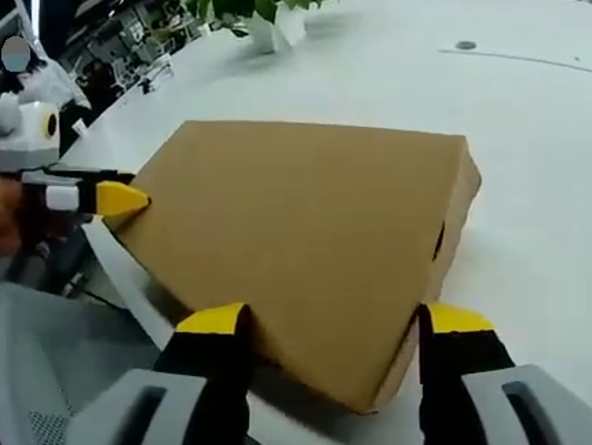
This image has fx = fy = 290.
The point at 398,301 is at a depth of 107mm.
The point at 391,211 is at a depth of 131mm.
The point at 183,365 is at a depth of 74mm.
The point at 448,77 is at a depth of 333mm.
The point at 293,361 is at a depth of 109mm.
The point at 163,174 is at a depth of 241mm.
